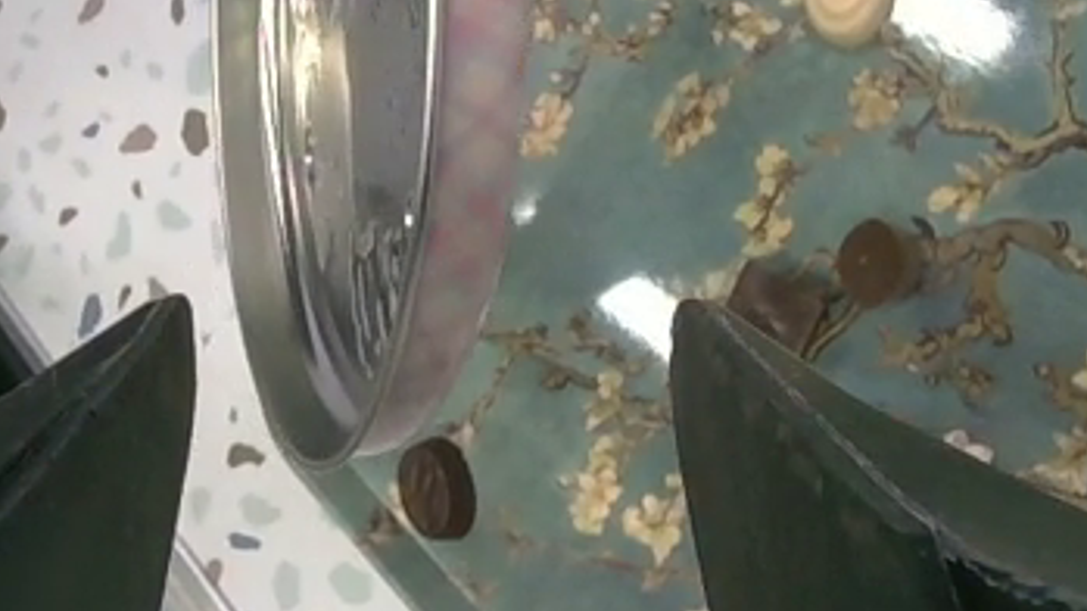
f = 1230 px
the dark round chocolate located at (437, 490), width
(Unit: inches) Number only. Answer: 1
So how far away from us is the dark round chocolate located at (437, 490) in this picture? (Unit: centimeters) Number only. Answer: 42
